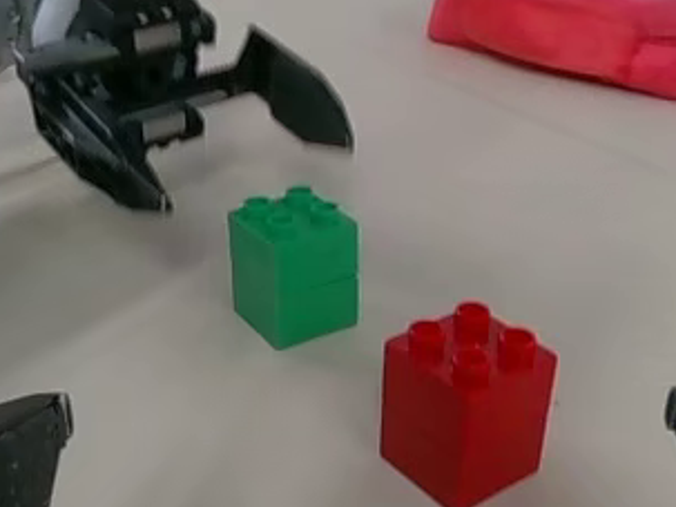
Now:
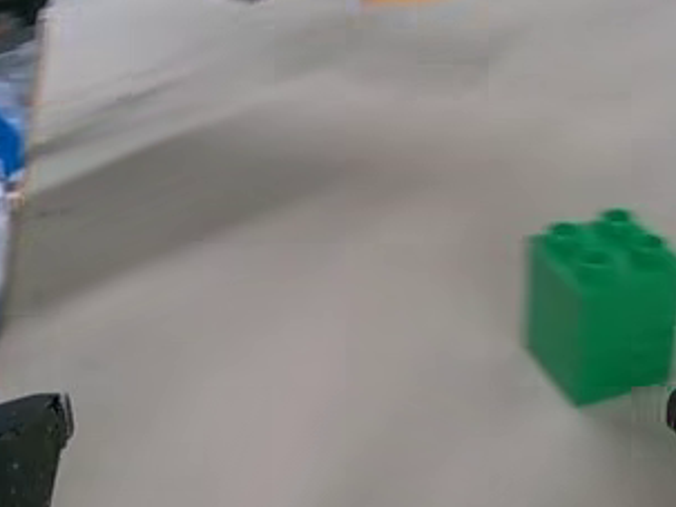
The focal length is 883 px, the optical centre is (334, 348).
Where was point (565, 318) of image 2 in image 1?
[269, 279]
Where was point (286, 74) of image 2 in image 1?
out of view
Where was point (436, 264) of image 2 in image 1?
[155, 259]
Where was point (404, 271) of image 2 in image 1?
[128, 267]
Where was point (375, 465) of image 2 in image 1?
[118, 416]
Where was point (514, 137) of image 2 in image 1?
[215, 158]
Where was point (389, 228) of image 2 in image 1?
[110, 234]
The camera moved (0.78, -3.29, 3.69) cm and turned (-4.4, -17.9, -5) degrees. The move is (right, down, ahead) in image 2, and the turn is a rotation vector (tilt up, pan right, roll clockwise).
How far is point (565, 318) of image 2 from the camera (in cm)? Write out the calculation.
Match in image 1: (269, 279)
Lens distortion: small
Without the rotation = (269, 279) rotated by (4.4, 17.9, 5) degrees = (559, 214)
Disparity in y = 214 - 318 = -104 px
Pixels from centre = 214 - 348 = -134 px
Depth = (focal length · move down - pixels from centre · move ahead) / disparity = (883 · (-3.29) - (-134) · 3.69) / (-104) = (-2905.07 - (-494.46)) / (-104) = -2410.61 / (-104) = 23.2 cm
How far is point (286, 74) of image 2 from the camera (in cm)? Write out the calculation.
Match in image 1: out of view, so can't triangulate
Depth ≈ 47.5 cm
